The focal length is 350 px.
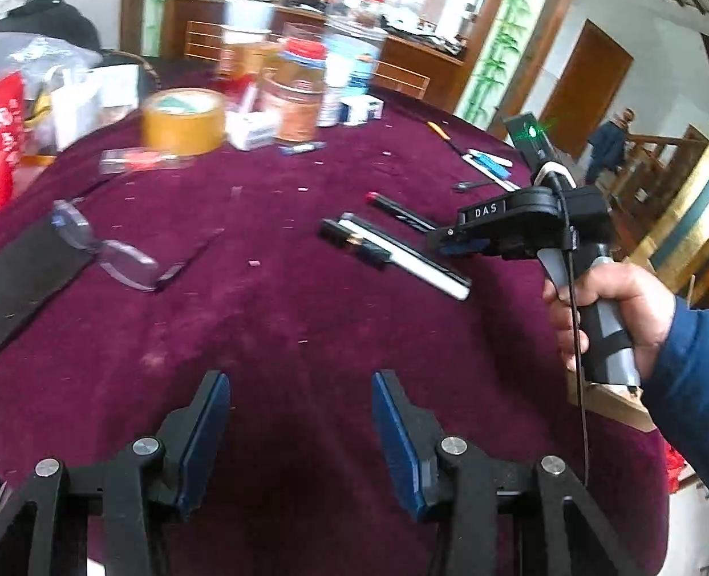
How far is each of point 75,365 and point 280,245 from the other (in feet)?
0.660

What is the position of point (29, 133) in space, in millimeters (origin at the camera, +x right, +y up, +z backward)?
(-915, 461, -614)

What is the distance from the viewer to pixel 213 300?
24.8 cm

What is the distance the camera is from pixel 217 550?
0.144 meters

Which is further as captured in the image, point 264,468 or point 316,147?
point 316,147

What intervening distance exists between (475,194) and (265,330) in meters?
0.416

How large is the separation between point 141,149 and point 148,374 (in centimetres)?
27.2

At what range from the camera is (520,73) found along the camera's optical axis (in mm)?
1137

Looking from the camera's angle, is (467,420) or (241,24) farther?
(241,24)

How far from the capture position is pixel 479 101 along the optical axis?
51.67 inches

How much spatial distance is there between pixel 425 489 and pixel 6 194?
850mm

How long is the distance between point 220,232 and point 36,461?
24.1cm

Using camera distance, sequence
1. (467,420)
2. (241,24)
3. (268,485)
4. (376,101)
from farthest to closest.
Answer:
1. (376,101)
2. (241,24)
3. (467,420)
4. (268,485)

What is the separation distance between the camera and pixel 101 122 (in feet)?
2.303

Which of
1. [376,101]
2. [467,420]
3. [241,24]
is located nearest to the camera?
[467,420]

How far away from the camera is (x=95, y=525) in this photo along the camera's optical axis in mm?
122

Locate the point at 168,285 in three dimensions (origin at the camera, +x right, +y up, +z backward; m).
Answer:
(-0.141, 0.002, -0.243)

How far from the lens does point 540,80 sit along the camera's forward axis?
3.669 metres

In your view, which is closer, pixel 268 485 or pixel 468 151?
pixel 268 485

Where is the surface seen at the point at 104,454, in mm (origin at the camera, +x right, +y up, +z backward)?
(-141, -99, -150)

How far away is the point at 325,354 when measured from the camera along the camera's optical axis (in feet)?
0.838

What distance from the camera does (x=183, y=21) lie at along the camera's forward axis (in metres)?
1.006

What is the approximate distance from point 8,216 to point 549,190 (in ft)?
1.514
